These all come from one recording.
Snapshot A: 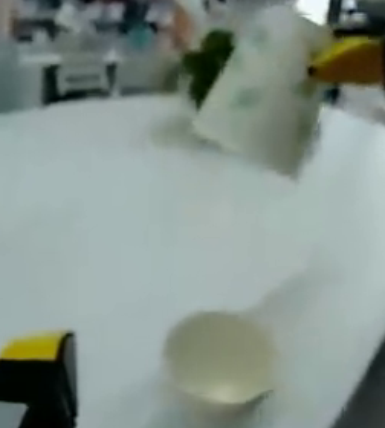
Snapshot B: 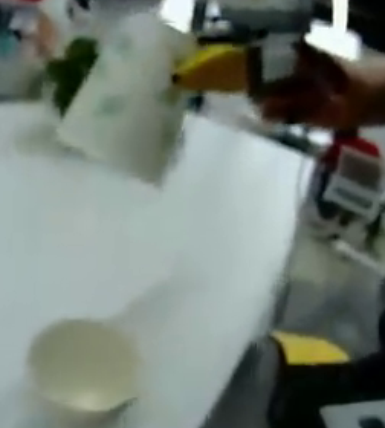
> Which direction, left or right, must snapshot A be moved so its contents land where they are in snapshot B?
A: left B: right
A
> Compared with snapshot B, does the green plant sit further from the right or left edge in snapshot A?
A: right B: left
B
